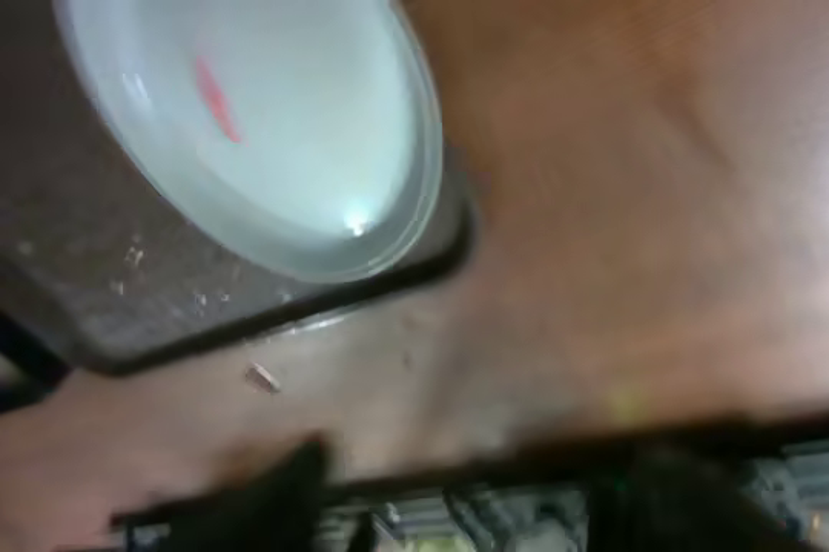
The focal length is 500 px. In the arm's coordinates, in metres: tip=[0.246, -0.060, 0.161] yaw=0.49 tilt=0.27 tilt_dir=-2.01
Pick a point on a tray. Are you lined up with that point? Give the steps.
Tray: pixel (140, 292)
Where the gripper would land: (567, 152)
Error right in the picture ~ -0.300 m
Error up in the picture ~ -0.131 m
Picture right, in the arm's axes = (cos(yaw), sin(yaw)) = (cos(0.49), sin(0.49)) = (0.882, 0.471)
Picture up, in the arm's axes = (-sin(yaw), cos(yaw)) = (-0.471, 0.882)
Move = error right * picture right + error up * picture up = -0.300 * (0.882, 0.471) + (-0.131) * (-0.471, 0.882) = (-0.203, -0.257) m
Target = tip + move = (0.246, -0.060) + (-0.203, -0.257) = (0.043, -0.317) m
Length of the move = sqrt((-0.203)**2 + (-0.257)**2) = 0.328 m
Lined up (within 0.02 m)? 0.328 >= 0.02, so no
